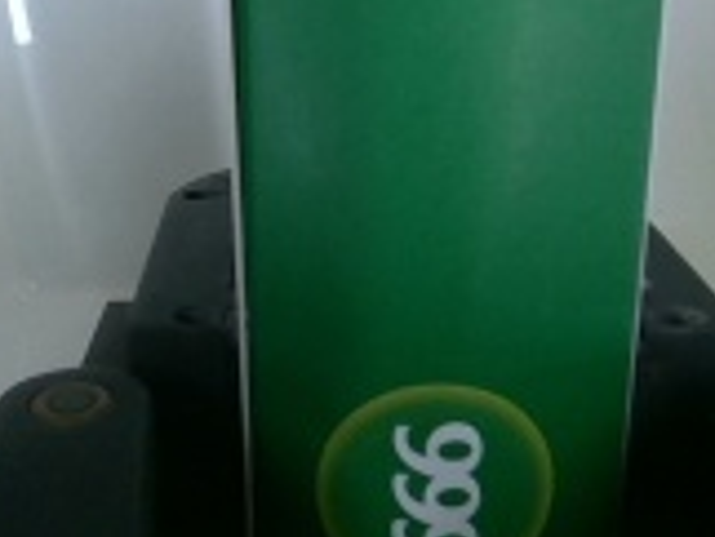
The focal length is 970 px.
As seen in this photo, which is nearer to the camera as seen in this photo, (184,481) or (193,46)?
(184,481)

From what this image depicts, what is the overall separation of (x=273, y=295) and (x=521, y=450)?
0.075ft

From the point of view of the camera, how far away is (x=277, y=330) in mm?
72

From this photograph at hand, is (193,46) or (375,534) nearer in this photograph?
(375,534)

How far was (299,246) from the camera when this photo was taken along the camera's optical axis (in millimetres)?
70

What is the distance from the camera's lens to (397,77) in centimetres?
6.6

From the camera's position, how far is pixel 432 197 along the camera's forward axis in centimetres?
6.9

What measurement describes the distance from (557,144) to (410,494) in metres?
0.029

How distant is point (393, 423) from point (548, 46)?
3.0 centimetres

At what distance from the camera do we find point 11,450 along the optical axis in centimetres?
7.0

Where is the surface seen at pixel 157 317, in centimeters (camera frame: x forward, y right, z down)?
(8.3, -1.7, 0.4)

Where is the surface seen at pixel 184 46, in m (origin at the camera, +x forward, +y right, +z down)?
(0.270, -0.050, -0.064)

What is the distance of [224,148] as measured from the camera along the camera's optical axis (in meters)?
0.279

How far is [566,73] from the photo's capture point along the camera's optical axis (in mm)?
67

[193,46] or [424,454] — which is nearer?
[424,454]

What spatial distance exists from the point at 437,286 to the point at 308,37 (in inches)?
0.80

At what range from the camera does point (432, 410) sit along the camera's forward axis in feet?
0.243

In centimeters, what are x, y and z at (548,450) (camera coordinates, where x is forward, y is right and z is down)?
(7.6, 1.5, 1.4)

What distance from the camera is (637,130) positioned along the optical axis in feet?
0.225

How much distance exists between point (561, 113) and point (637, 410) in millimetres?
29
